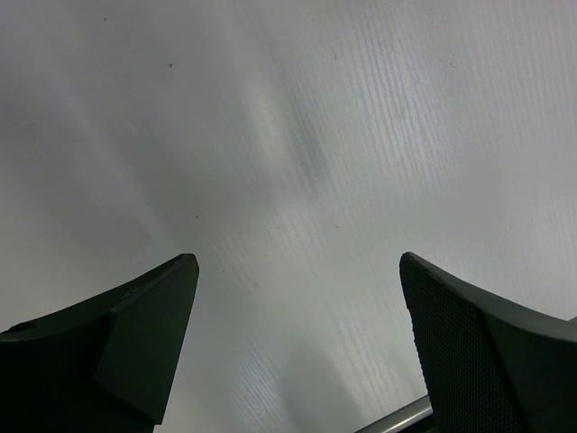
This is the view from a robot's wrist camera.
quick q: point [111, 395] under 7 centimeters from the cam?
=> No
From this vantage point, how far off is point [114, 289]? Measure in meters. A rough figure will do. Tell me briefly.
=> The range from the camera to point [114, 289] is 0.10 meters.
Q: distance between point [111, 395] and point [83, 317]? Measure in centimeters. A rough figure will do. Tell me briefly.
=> The real-world distance between point [111, 395] and point [83, 317] is approximately 2 centimeters.
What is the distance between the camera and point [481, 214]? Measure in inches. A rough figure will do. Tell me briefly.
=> Point [481, 214] lies at roughly 10 inches from the camera.
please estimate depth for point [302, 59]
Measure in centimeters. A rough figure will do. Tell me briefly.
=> The z-distance from the camera to point [302, 59] is 19 centimeters.
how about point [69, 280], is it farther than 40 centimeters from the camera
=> No
